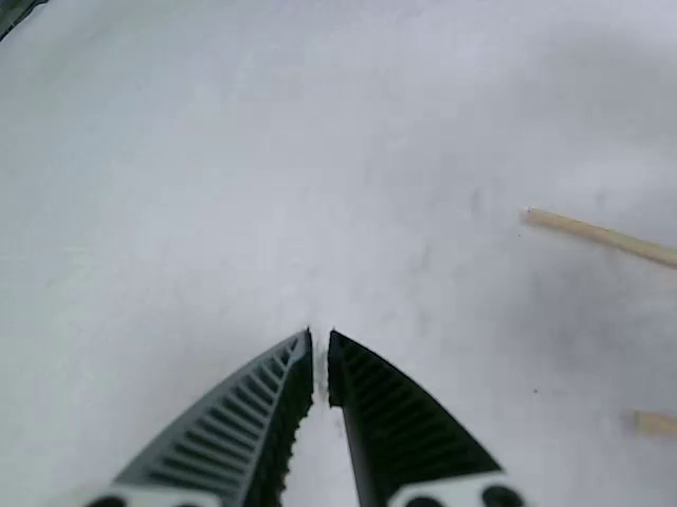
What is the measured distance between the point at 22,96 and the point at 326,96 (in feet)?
0.674

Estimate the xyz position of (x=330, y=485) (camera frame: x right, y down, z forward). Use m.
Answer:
(0.001, 0.086, 0.175)

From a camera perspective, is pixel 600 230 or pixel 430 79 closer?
pixel 600 230

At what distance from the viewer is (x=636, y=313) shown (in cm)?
18.3

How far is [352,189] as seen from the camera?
0.763ft

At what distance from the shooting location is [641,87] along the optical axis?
229 mm

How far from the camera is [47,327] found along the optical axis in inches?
9.03

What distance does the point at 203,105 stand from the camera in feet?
0.916

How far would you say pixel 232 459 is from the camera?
0.087 metres

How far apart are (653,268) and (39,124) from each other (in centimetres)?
33.6

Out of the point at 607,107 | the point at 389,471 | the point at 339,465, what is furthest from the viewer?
the point at 607,107

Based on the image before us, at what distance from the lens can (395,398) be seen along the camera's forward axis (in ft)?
0.340

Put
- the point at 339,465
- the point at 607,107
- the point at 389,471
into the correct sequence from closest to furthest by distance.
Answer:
the point at 389,471 < the point at 339,465 < the point at 607,107

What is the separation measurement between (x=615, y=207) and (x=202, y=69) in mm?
235

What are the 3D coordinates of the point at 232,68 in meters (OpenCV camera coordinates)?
(-0.057, -0.108, 0.289)

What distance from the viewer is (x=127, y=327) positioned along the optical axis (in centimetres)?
22.1

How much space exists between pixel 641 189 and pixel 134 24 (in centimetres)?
31.6

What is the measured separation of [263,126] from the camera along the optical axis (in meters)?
0.263

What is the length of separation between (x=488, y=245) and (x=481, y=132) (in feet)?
0.203

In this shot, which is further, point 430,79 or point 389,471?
point 430,79

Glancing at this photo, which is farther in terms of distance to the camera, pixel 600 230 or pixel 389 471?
pixel 600 230

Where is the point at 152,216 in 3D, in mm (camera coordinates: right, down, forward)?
(-90, -16, 248)

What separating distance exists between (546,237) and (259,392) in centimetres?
14.9
